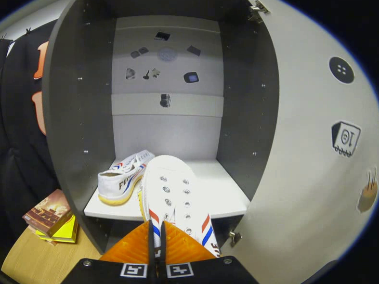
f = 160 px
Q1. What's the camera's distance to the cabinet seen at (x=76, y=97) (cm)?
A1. about 21.5 cm

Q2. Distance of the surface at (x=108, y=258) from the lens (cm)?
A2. about 6.0 cm

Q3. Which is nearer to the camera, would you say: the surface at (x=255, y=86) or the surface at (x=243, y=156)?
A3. the surface at (x=255, y=86)

